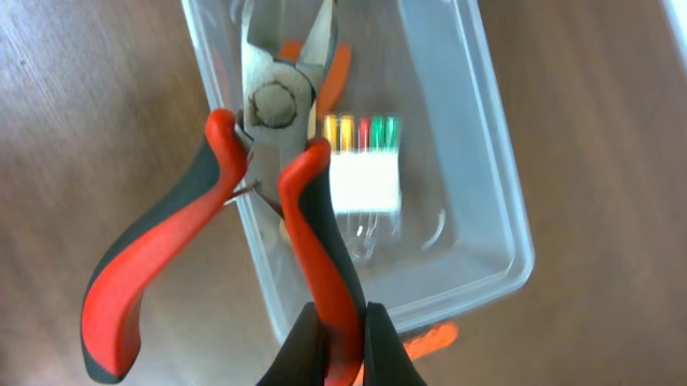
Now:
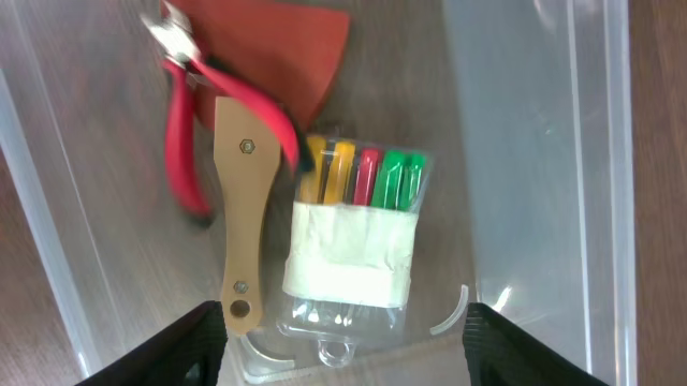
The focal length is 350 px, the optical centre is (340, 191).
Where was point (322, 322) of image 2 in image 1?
[351, 230]
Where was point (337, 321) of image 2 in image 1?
[360, 229]
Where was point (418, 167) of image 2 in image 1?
[399, 127]
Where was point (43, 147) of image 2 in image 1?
[173, 134]
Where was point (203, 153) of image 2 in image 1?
hidden
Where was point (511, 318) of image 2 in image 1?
[476, 234]
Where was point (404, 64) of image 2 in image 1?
[385, 72]
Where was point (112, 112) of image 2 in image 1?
[213, 111]
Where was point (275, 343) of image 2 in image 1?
hidden
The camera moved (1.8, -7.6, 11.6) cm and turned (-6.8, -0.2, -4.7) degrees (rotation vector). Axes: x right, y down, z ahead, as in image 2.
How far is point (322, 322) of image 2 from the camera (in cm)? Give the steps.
In image 1: (351, 230)
Lens distortion: small
Corrected for the turn = (351, 230) rotated by (6.8, 0.2, 4.7) degrees = (351, 189)
Disparity in y = 189 − 322 = -133 px
Pixels from centre = 189 − 191 = -2 px
Depth = (focal length × move down − pixels from centre × move ahead) / disparity = (350 × (-7.6) − (-2) × 11.6) / (-133) = (-2660 − (-23.2)) / (-133) = -2636.8 / (-133) = 19.8 cm
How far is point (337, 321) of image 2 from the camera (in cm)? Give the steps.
In image 1: (360, 229)
Lens distortion: small
Corrected for the turn = (360, 229) rotated by (6.8, 0.2, 4.7) degrees = (360, 189)
Disparity in y = 189 − 321 = -132 px
Pixels from centre = 189 − 191 = -2 px
Depth = (focal length × move down − pixels from centre × move ahead) / disparity = (350 × (-7.6) − (-2) × 11.6) / (-132) = (-2660 − (-23.2)) / (-132) = -2636.8 / (-132) = 20.0 cm
